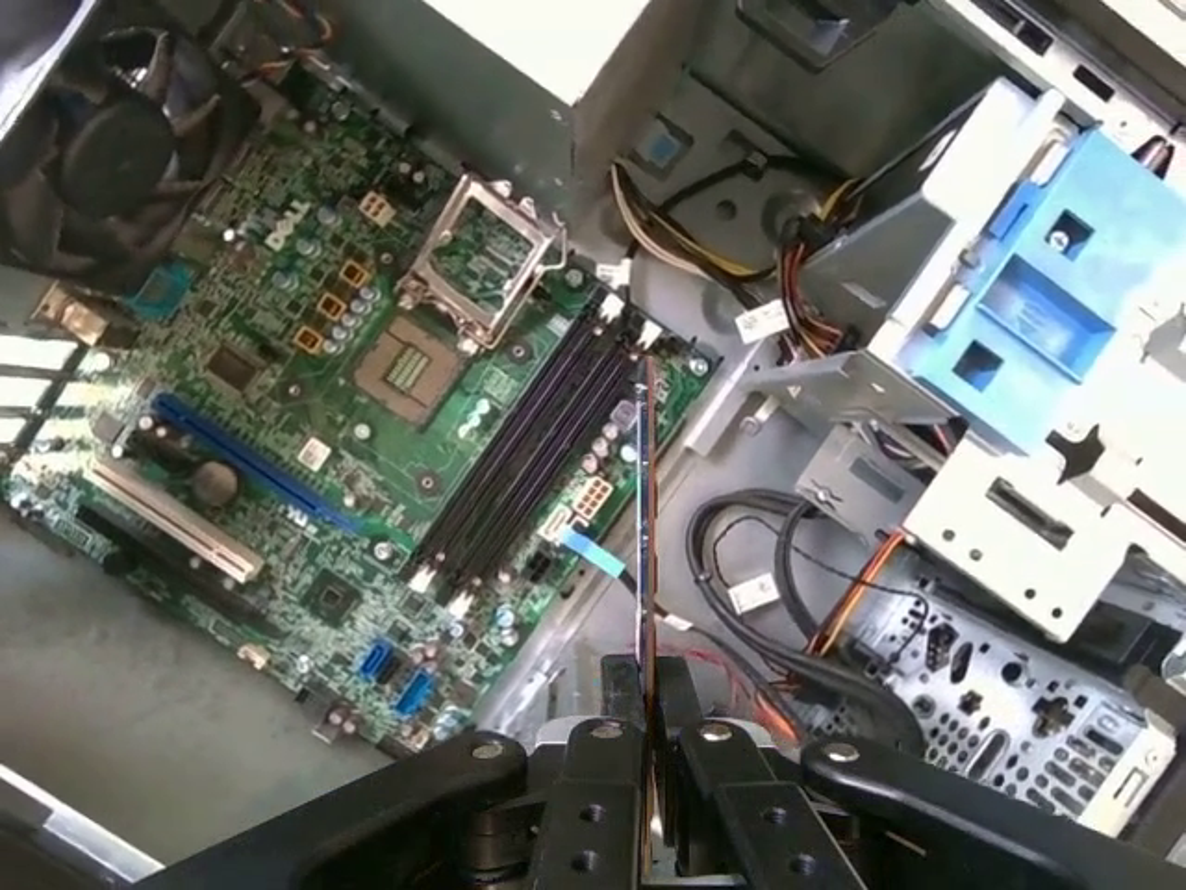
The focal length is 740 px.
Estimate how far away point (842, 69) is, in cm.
27.8
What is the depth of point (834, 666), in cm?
31.4
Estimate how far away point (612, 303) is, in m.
0.328
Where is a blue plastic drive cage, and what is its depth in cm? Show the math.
Pixel: (1036, 306)
Opposite edges: (959, 411), (1139, 166)
Span in pixels = √((1139 − 959)² + (411 − 166)²) = 304 px
True span ≈ 8.3 cm
Depth = focal length × true span ÷ span in pixels = 740 × 8.3 ÷ 304 = 20.2 cm
